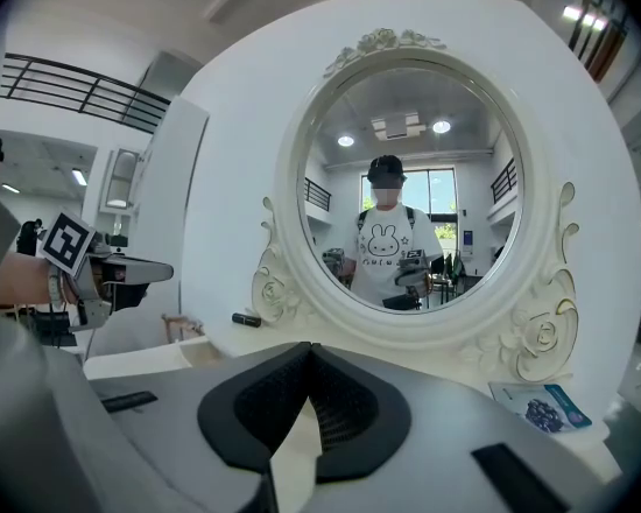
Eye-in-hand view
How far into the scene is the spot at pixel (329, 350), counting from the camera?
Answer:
Roughly 0.101 meters
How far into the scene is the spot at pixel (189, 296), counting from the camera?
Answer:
Roughly 0.754 meters
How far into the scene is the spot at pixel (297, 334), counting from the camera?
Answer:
Roughly 0.361 meters
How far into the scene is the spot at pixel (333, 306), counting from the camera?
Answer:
Roughly 0.307 meters
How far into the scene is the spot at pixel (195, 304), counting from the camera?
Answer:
Roughly 0.716 meters
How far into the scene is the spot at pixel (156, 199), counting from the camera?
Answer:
Roughly 0.681 meters
